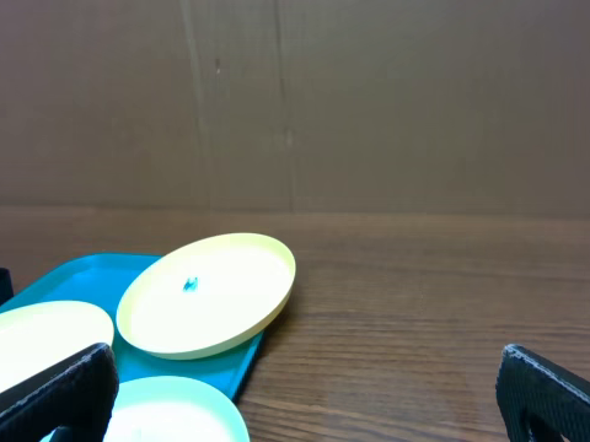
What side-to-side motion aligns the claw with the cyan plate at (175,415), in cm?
left by 9.5 centimeters
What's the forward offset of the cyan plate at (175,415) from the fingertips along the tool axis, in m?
0.130 meters
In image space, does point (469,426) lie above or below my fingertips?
below
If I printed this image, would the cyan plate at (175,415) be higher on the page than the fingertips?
no
